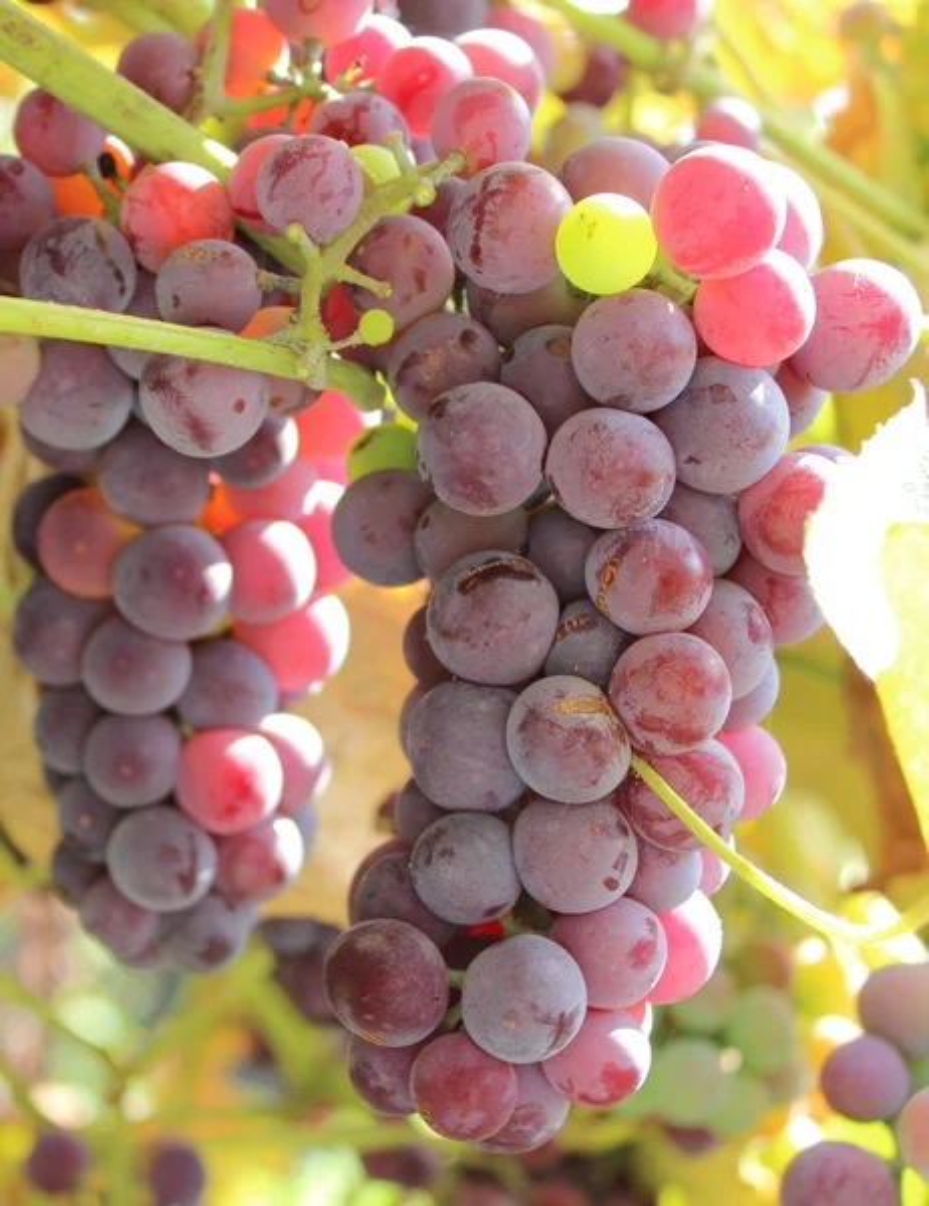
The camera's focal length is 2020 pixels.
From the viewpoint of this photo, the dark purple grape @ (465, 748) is 0.280 m away.
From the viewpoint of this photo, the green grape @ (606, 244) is 0.271 m away.
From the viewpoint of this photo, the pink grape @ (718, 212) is 0.267 m away.
